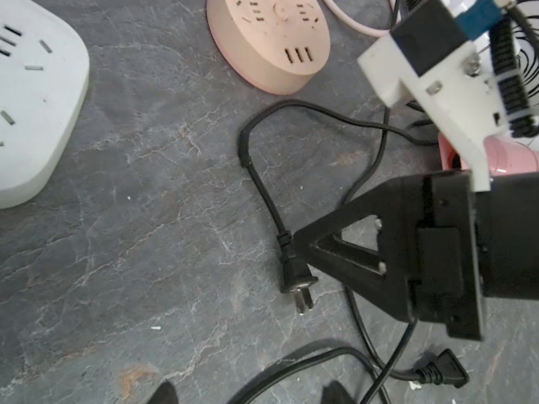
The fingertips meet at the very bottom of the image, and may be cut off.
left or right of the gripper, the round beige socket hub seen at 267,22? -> right
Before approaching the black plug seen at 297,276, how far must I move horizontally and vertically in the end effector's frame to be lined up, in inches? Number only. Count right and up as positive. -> 1.2, -2.4
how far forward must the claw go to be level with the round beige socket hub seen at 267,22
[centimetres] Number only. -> 23.3
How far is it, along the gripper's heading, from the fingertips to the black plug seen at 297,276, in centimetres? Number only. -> 12.4
